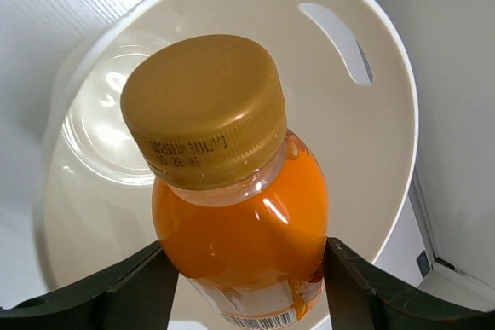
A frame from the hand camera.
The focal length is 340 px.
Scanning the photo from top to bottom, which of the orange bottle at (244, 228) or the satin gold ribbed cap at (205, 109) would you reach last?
The orange bottle
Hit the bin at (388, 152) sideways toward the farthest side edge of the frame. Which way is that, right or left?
Left
